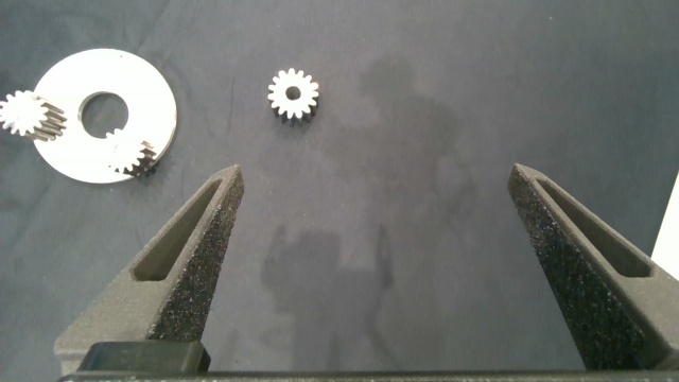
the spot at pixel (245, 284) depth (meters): 0.35
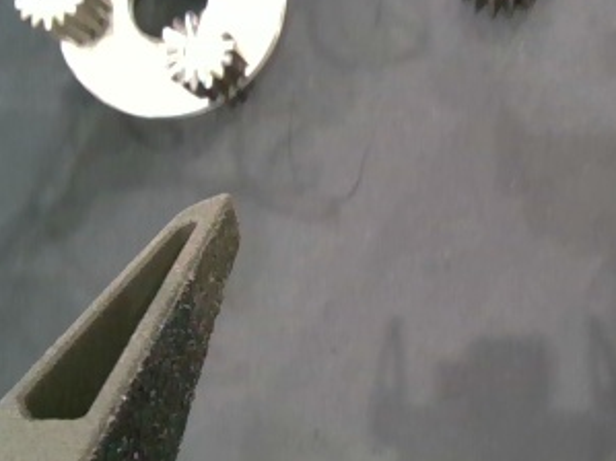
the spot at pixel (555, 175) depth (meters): 0.34
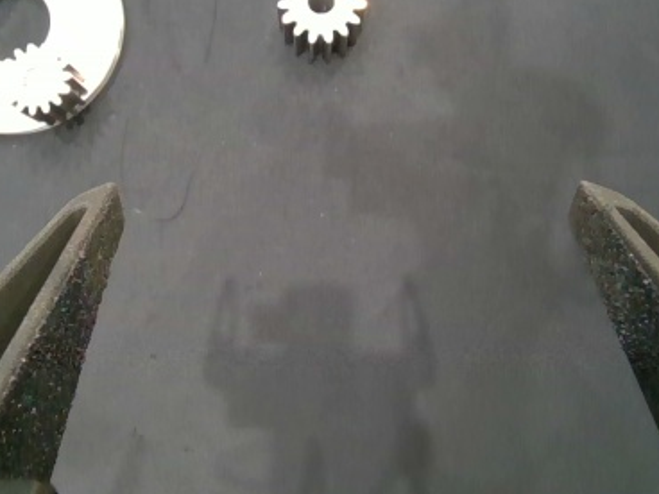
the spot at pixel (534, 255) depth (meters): 0.35
